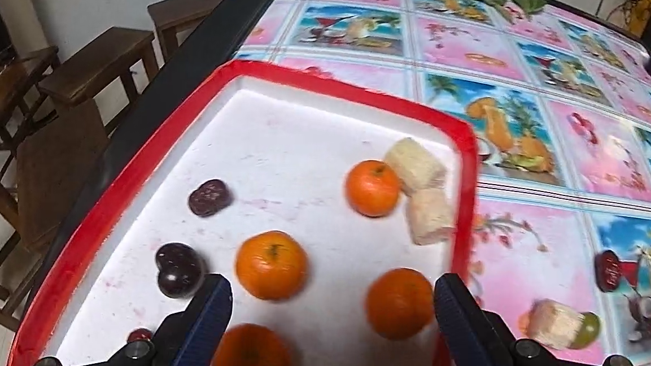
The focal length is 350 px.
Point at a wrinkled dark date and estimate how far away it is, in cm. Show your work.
Position in the image: (213, 195)
Edges: (190, 210), (227, 187)
Size in pixels = √((227 - 190)² + (210 - 187)²) = 44 px
Real size ≈ 2.7 cm
Distance = focal length · real size / size in pixels = 350 · 2.7 / 44 = 21.5 cm
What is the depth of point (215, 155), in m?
0.241
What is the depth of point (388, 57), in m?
0.346
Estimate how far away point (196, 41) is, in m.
0.360
